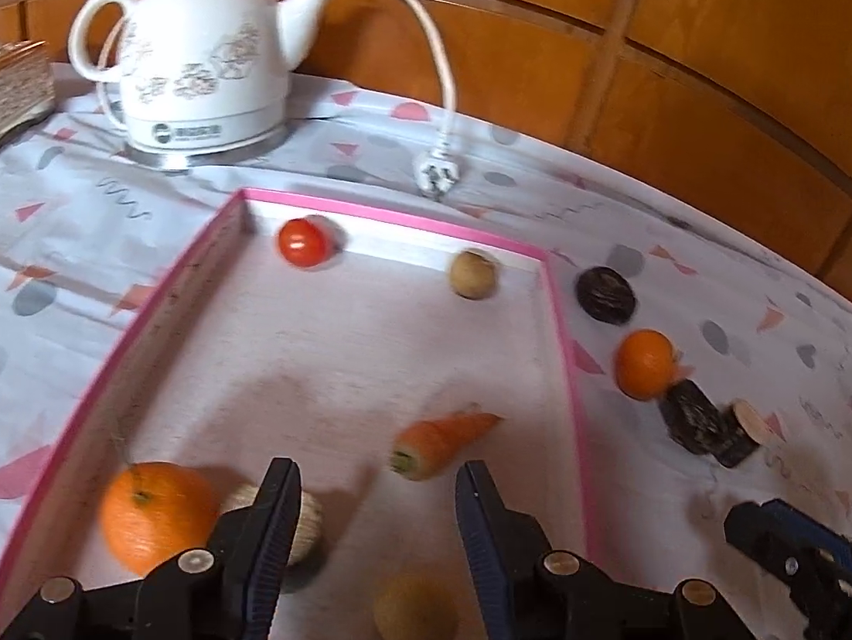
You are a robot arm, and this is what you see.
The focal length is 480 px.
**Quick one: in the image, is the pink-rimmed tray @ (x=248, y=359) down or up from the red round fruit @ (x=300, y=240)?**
down

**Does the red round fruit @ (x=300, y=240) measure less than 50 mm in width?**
yes

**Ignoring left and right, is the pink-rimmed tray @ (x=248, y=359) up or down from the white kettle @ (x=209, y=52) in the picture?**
down

